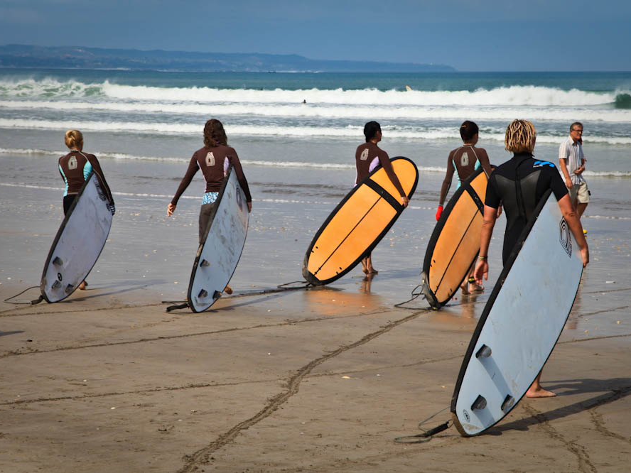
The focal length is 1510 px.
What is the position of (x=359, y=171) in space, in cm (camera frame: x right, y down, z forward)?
(47, -70, 1634)

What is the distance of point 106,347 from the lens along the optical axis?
10.7 metres

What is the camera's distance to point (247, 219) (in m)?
14.0

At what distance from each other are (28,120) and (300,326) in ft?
188

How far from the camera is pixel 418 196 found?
1151 inches

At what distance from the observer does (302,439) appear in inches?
293

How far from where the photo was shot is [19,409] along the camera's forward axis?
8135mm

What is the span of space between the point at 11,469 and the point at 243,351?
13.5ft

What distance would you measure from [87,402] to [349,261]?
760cm

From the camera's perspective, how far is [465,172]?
14.9m

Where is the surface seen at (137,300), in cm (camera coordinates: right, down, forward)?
(-164, 59, 1392)

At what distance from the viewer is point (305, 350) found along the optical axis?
10.7 m

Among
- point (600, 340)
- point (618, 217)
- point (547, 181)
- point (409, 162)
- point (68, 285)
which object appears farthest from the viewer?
point (618, 217)

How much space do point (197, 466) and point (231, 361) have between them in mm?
3350

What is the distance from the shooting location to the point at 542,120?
68.2m

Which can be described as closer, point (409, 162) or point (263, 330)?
point (263, 330)

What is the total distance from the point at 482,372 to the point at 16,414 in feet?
8.17

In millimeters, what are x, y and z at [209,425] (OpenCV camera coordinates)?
(-545, 974, 7796)

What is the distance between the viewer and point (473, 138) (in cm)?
1467

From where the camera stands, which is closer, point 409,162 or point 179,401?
point 179,401

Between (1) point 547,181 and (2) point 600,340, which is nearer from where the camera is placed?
(1) point 547,181

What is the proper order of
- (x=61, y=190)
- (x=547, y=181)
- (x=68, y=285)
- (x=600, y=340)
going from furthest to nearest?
(x=61, y=190)
(x=68, y=285)
(x=600, y=340)
(x=547, y=181)

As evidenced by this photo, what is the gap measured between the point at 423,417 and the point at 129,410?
5.21 ft
